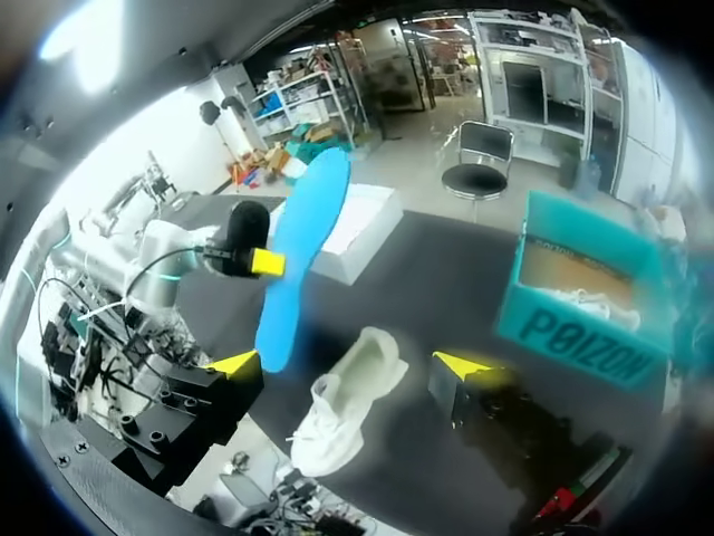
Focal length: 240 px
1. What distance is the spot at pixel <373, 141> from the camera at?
315 cm, roughly.
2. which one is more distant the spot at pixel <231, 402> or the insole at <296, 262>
The insole at <296, 262> sits farther back.
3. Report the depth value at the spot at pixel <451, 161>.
236 cm.
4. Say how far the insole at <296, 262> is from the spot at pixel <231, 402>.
It's about 16 cm.
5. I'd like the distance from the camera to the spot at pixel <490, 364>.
I'd say 35 cm.
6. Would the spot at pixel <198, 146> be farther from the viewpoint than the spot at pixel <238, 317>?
Yes
